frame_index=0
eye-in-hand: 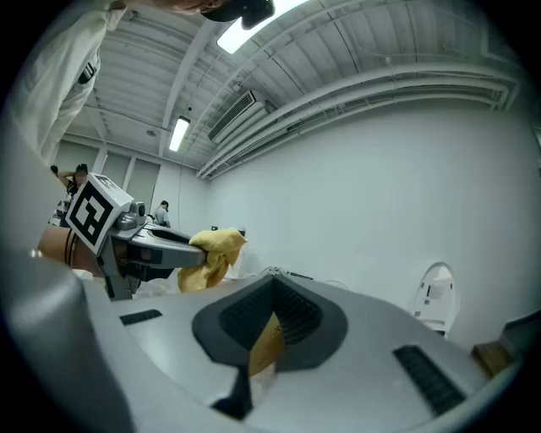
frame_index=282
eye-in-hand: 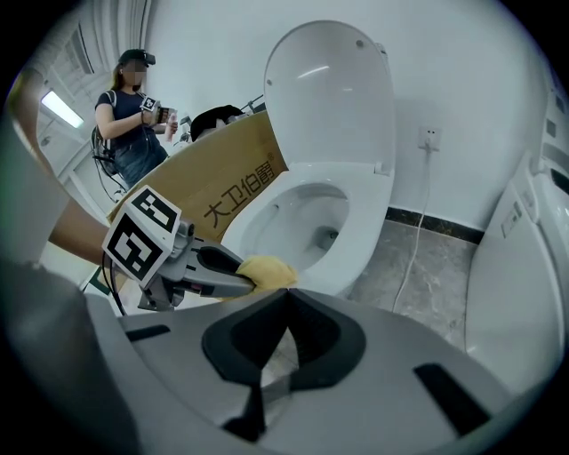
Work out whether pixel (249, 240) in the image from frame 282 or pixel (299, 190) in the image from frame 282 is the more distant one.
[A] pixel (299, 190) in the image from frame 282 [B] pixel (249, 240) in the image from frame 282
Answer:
[A]
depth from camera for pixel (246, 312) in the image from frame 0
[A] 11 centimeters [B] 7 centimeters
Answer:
[B]
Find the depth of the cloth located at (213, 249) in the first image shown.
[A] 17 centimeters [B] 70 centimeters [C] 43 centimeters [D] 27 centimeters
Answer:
[A]
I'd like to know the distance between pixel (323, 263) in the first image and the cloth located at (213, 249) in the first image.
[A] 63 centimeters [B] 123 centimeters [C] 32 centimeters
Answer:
[B]
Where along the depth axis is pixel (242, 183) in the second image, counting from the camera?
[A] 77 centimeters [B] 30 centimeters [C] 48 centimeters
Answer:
[C]
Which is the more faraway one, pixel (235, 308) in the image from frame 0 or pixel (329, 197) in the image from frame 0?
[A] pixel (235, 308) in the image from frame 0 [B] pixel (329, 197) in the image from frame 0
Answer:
[B]
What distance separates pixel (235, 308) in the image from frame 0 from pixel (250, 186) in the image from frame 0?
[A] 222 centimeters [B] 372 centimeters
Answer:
[A]
